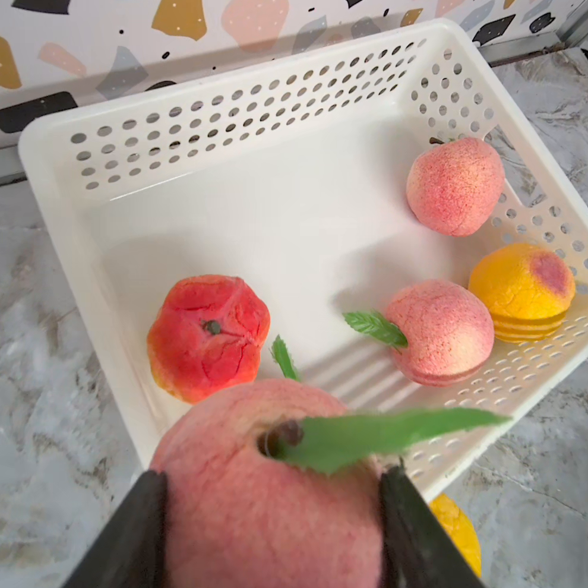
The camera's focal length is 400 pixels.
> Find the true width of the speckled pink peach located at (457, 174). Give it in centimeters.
around 6.9 cm
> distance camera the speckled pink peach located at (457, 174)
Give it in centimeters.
around 30.3 cm
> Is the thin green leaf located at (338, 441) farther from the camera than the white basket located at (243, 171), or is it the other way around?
the white basket
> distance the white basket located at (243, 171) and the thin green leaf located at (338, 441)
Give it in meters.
around 0.259 m
